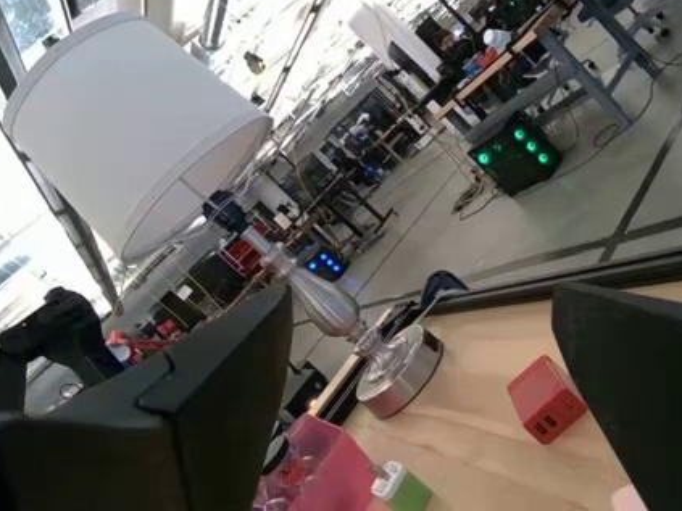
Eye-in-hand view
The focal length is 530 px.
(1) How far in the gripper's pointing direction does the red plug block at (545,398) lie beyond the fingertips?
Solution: Roughly 8.8 in
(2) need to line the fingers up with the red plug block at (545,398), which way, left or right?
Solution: Right
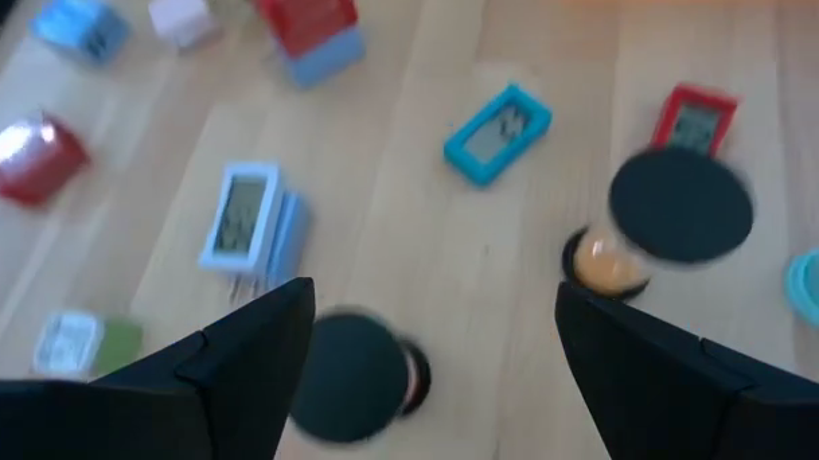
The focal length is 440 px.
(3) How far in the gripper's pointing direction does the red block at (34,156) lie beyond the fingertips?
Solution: Roughly 7.9 in
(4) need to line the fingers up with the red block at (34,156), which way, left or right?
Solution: Left
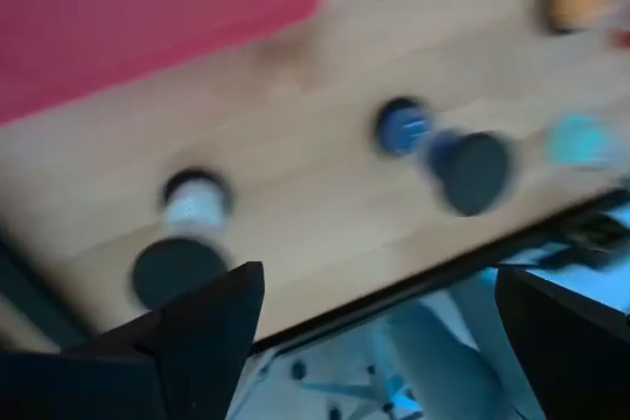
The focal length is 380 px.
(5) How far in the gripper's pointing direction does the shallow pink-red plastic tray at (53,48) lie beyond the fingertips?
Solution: Roughly 4.8 in
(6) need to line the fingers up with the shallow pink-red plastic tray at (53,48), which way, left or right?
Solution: Left
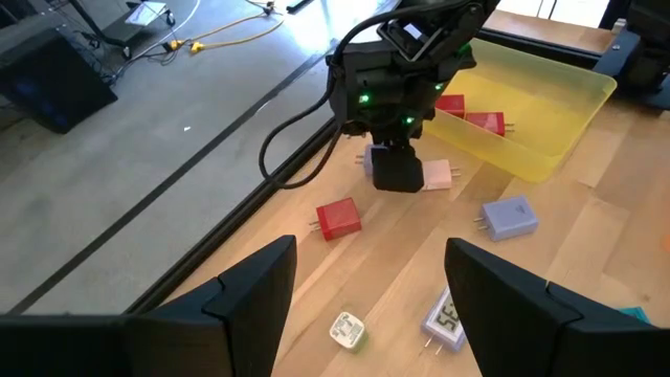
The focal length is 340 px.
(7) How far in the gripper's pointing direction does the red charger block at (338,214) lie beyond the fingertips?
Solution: Roughly 13.4 in
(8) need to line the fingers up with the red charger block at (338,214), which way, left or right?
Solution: Left
